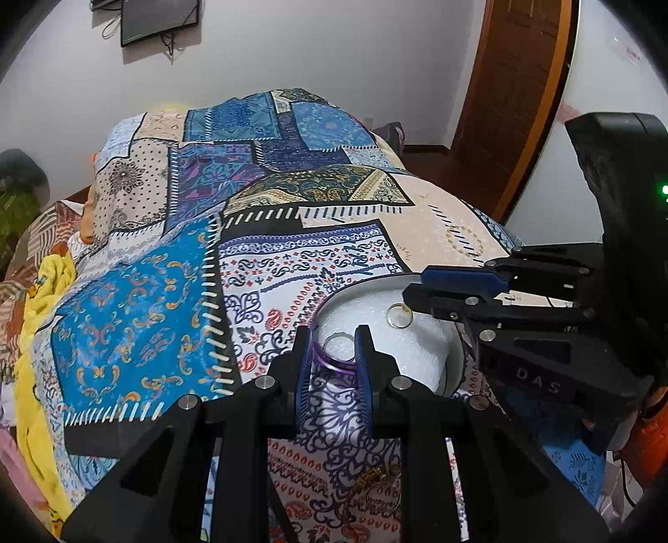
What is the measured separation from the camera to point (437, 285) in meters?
0.14

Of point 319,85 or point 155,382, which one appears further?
point 319,85

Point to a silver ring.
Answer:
[340,338]

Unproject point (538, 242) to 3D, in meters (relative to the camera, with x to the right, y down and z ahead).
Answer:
(0.934, -0.121, 0.902)

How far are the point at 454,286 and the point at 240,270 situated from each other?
161 millimetres

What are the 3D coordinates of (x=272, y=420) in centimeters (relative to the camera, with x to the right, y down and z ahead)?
(-1.9, 4.6, 6.7)

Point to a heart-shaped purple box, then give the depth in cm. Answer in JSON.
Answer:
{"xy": [355, 290], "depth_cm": 17.7}

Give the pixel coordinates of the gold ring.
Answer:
[399, 315]

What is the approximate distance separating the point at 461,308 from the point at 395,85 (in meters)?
1.82

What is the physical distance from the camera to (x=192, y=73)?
0.85m

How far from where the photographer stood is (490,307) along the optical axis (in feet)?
0.34

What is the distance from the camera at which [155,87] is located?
0.79 meters

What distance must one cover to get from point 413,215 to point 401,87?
5.431 ft

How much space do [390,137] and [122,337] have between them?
63.65 inches

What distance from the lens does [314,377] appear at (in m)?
0.16

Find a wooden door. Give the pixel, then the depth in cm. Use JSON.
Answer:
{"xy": [514, 105], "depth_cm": 115.3}

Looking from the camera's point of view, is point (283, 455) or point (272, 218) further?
point (272, 218)

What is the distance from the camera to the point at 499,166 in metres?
1.46

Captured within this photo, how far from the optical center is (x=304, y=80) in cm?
115.9

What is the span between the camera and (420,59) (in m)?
1.25

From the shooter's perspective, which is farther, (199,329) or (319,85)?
(319,85)
